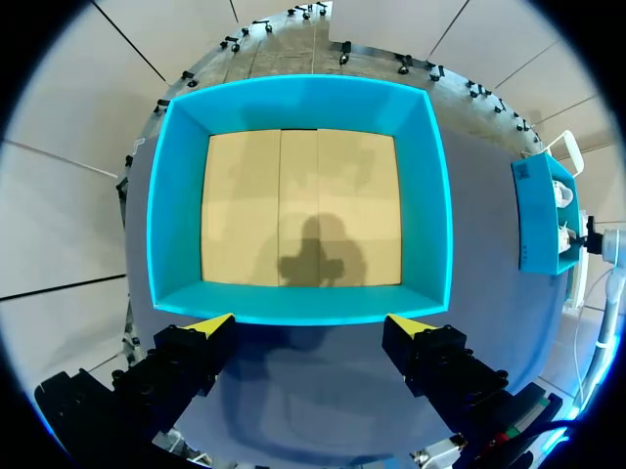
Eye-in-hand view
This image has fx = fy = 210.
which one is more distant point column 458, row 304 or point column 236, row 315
Point column 458, row 304.
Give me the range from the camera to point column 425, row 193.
25.3 centimetres.
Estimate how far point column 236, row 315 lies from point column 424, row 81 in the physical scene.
198.1 centimetres.
